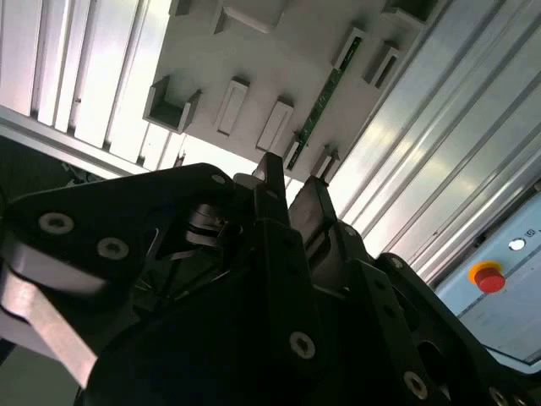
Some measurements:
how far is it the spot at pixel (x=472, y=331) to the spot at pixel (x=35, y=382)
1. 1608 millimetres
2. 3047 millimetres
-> 1
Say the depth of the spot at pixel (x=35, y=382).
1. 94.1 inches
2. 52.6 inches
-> 2
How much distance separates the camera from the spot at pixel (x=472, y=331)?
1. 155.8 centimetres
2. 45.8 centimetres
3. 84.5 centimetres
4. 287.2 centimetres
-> 2
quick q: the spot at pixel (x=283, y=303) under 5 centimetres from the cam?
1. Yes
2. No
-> 2
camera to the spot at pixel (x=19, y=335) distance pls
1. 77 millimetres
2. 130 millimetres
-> 1
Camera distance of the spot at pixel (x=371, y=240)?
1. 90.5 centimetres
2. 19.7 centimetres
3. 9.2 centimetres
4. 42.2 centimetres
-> 4
